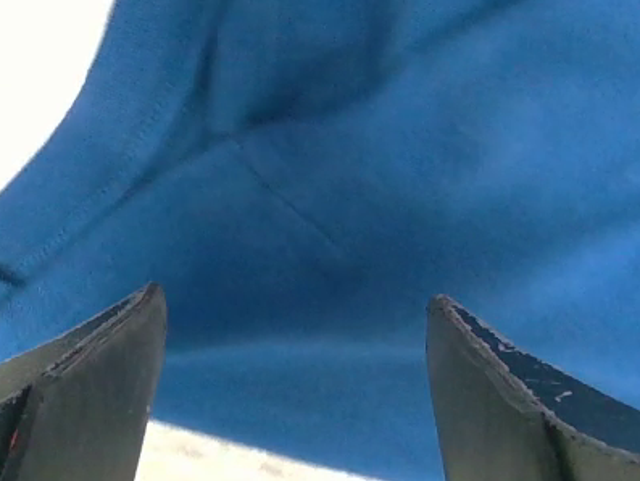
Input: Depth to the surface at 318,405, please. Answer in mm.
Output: Looks like 200 mm.
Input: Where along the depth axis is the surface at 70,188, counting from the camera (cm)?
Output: I'd say 16.7 cm.
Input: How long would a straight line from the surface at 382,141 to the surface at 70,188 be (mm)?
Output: Around 84 mm, point to point.
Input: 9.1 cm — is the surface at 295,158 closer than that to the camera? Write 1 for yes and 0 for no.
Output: 0
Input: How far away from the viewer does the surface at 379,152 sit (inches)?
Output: The depth is 6.5 in.
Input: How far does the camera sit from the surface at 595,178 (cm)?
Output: 17.9 cm from the camera.
